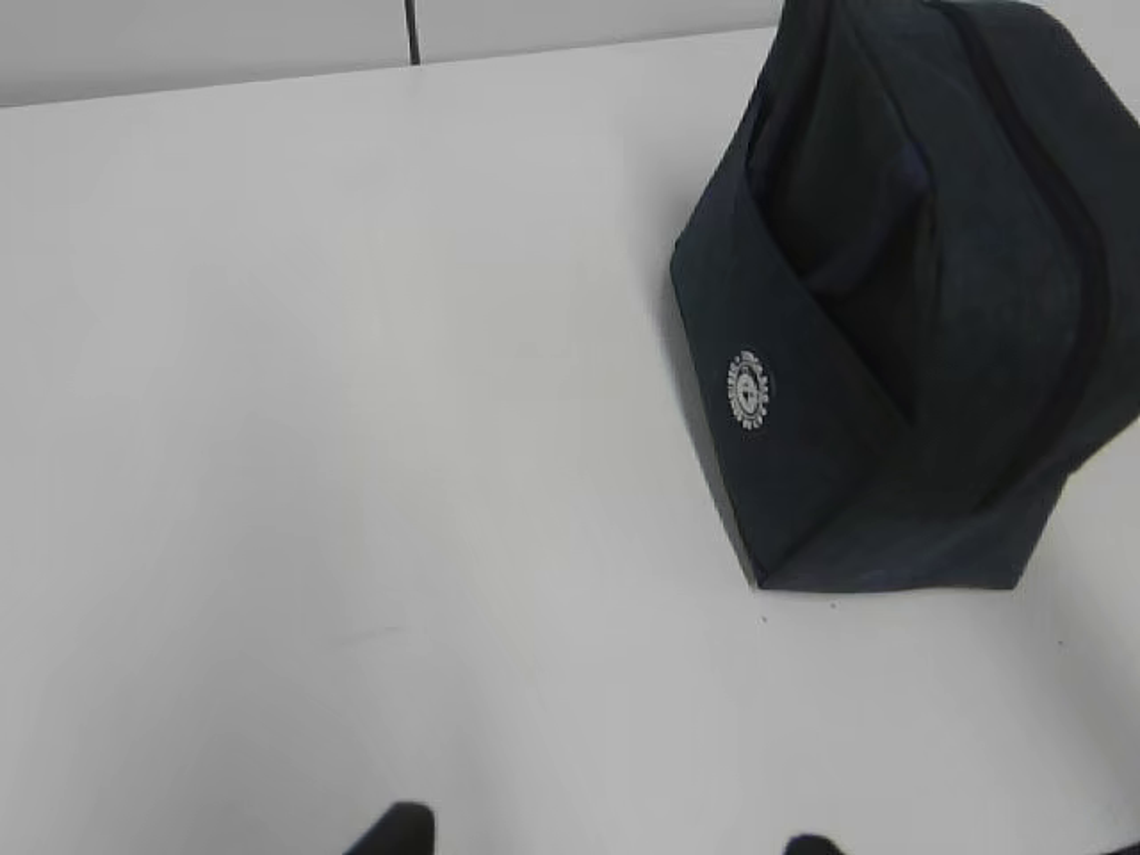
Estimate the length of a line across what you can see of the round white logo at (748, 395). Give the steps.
Physical span ≈ 3.1 cm
Edge pixels: (748, 351), (748, 430)
Span in pixels = 430 - 351 = 79 px
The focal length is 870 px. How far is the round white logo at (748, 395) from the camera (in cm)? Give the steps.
Distance from the camera = focal length · physical span / span in pixels = 870 · 3.1 / 79 = 34.1 cm
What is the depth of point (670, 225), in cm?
45.2
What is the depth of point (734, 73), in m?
0.514
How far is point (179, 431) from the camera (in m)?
0.384
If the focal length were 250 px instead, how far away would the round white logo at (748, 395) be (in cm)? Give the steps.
Distance from the camera = focal length · physical span / span in pixels = 250 · 3.1 / 79 = 9.8 cm
